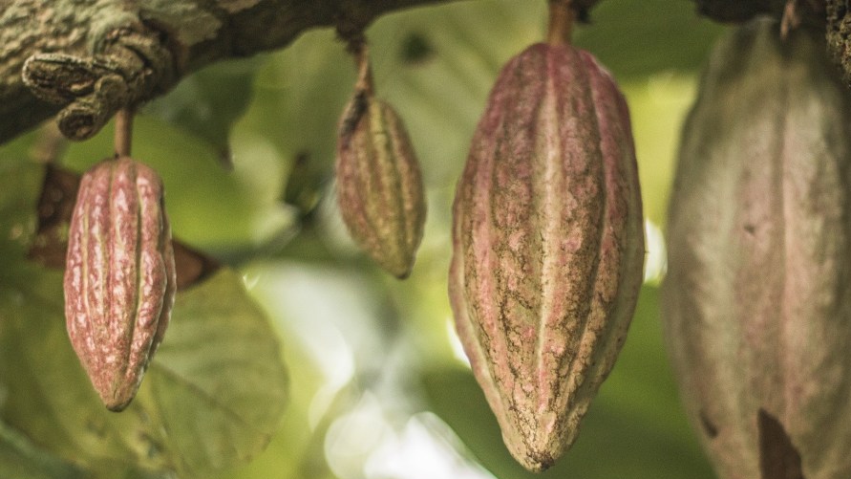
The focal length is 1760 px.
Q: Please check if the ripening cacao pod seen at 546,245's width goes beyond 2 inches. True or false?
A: True
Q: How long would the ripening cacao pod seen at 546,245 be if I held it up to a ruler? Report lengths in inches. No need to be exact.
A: 6
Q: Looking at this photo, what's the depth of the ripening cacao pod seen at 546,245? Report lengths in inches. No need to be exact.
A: 26
